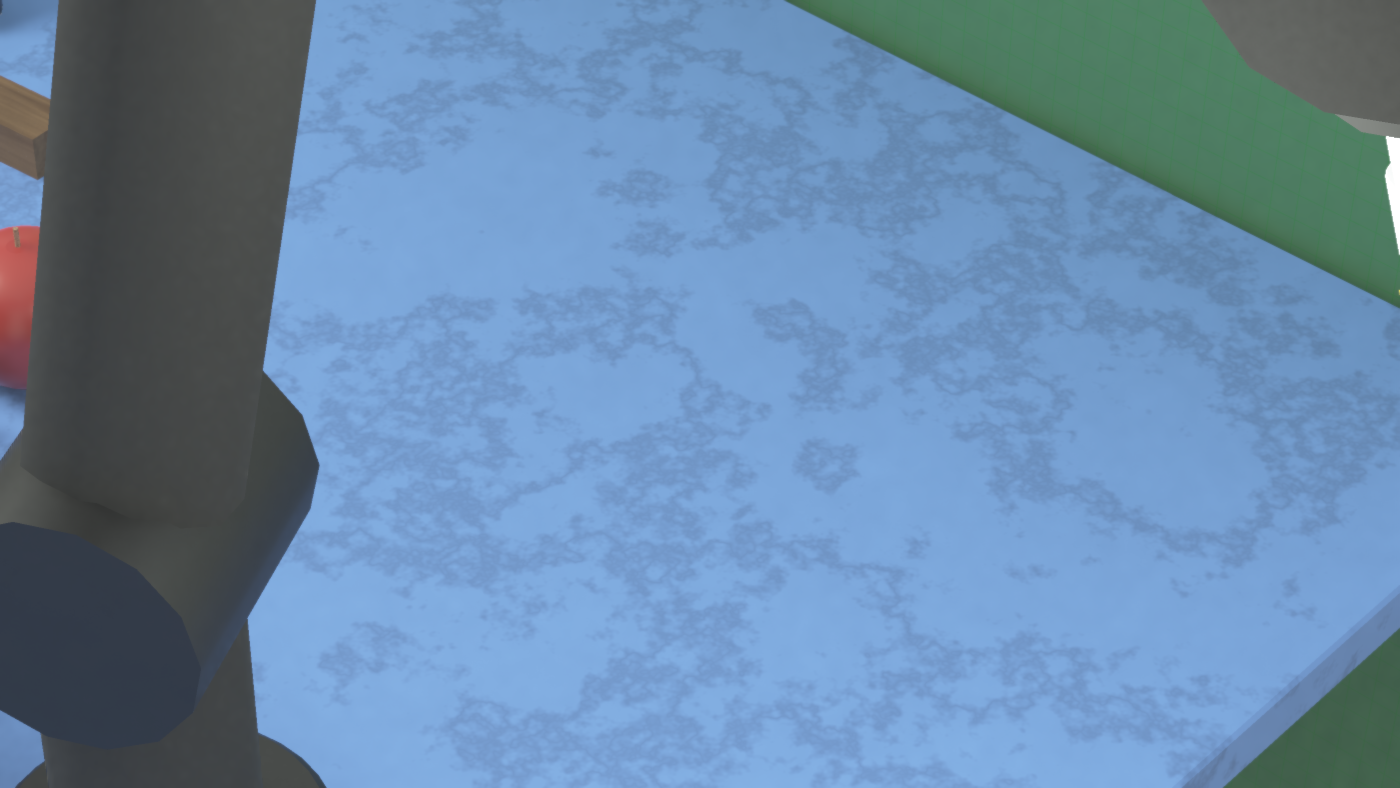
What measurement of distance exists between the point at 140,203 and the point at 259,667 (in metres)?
0.424

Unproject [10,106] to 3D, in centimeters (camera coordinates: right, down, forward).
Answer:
(-35.4, -14.8, 178.2)

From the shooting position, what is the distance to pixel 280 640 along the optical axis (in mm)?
1515

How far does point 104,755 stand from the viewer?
50.91 inches

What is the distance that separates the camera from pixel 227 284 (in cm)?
115.2

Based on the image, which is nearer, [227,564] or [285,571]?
[227,564]

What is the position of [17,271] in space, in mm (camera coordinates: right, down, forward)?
(-315, -57, 1602)

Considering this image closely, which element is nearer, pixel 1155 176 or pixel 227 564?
pixel 227 564

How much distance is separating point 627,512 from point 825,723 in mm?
160

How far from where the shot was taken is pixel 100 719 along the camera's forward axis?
1.254 m

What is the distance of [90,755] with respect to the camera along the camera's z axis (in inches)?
51.00

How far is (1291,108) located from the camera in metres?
1.711

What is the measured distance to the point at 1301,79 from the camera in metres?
0.925

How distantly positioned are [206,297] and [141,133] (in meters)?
0.072

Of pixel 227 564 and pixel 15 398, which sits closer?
pixel 227 564

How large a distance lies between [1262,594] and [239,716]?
1.598 feet

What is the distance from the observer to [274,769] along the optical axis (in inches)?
55.36

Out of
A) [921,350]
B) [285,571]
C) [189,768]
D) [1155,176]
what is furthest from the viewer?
[1155,176]

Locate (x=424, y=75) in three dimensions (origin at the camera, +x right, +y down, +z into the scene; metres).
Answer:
(-0.147, -0.170, 1.855)

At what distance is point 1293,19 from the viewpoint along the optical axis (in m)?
0.914

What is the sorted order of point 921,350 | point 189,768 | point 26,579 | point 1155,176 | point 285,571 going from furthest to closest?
point 1155,176 → point 921,350 → point 285,571 → point 189,768 → point 26,579

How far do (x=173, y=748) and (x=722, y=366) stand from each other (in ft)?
1.485

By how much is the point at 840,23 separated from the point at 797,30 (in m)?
0.029
